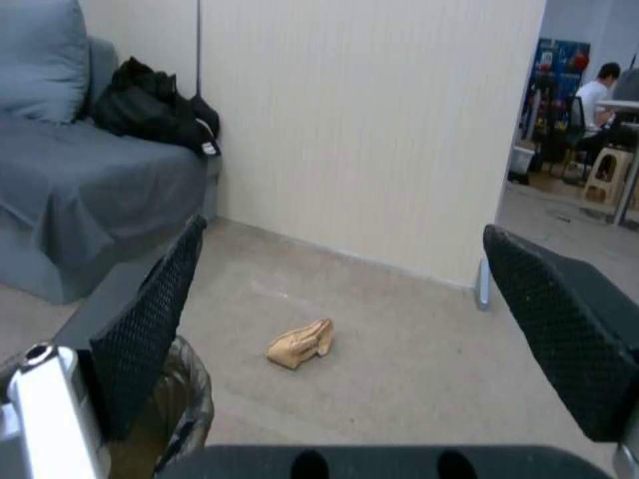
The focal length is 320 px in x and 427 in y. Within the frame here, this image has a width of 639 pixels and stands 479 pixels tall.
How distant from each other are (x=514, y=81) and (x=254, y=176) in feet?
3.538

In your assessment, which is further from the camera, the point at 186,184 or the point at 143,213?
the point at 186,184

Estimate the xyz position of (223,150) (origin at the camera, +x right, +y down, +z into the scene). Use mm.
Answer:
(-452, -313, 1508)

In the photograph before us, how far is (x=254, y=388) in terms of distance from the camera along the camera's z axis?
774 millimetres

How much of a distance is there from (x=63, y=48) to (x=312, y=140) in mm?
1046

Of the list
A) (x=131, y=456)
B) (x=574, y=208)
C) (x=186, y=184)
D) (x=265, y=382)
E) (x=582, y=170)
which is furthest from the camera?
(x=582, y=170)

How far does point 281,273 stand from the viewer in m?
1.243

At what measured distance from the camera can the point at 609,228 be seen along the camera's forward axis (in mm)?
2686

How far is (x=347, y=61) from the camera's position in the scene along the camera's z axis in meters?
1.304

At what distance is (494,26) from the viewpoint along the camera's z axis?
45.84 inches

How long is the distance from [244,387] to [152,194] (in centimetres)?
61.6

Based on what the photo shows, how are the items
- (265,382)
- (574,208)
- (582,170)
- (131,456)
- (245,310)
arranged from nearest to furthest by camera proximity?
(131,456), (265,382), (245,310), (574,208), (582,170)

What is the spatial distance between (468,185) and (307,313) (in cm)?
75.0

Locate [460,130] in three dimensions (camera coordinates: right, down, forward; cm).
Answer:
(53.5, -31.9, 126.4)

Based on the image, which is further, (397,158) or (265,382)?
(397,158)

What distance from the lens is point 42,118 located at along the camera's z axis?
1.290 m

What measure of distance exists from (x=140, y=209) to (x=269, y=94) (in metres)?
0.645

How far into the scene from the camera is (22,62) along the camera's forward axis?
1.300m

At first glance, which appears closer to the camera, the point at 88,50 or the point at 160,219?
the point at 160,219

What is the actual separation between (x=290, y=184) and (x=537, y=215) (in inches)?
87.70

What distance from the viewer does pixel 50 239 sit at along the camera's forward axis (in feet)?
2.660

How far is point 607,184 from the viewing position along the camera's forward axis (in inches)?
144.92

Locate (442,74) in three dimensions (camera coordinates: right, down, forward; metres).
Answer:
(0.456, -0.471, 1.236)
